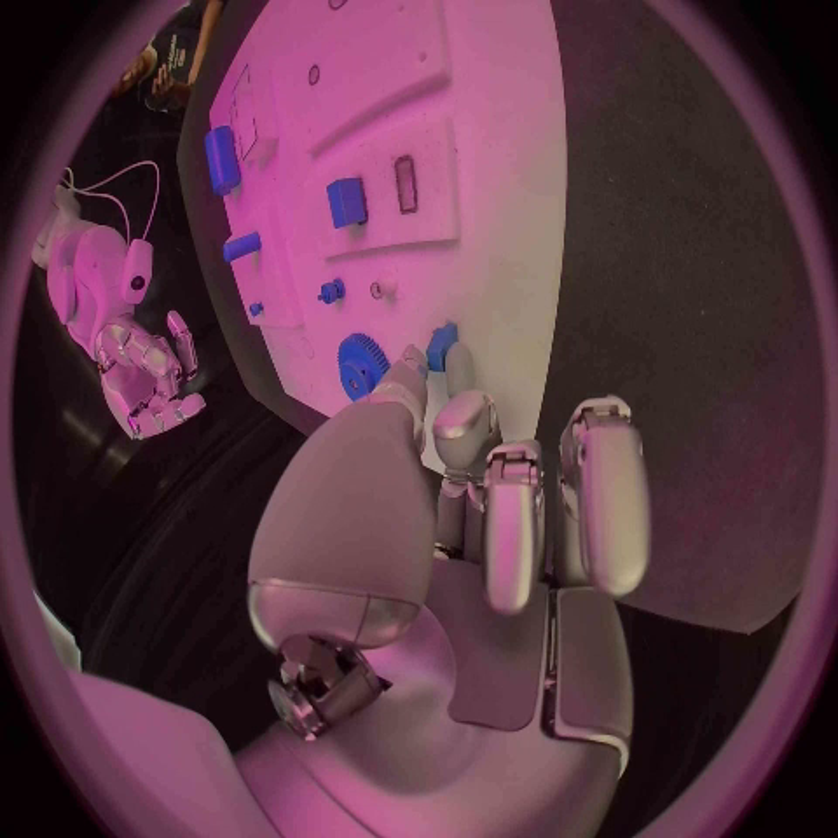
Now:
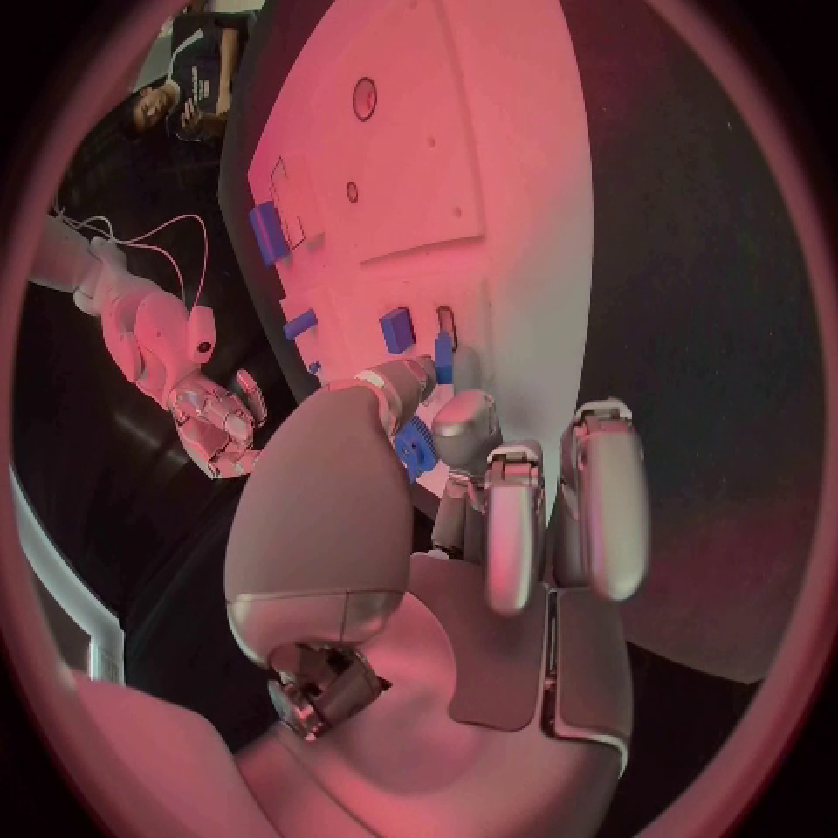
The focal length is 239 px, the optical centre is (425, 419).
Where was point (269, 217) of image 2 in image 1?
[224, 140]
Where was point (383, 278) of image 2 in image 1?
[336, 159]
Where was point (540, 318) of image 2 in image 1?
[515, 150]
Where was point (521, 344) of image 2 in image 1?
[494, 187]
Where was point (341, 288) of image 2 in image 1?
[289, 195]
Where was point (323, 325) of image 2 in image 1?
[267, 250]
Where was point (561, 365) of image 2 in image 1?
[544, 203]
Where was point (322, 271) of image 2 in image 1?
[271, 184]
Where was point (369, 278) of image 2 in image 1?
[320, 166]
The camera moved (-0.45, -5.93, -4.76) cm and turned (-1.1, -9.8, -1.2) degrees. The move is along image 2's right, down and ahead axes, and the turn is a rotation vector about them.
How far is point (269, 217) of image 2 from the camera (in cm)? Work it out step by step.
In image 1: (224, 140)
Lens distortion: too large to triangulate
Depth by eye ≈ 20.1 cm
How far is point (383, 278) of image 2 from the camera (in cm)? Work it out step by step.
In image 1: (336, 159)
Lens distortion: too large to triangulate
Depth by eye ≈ 17.3 cm
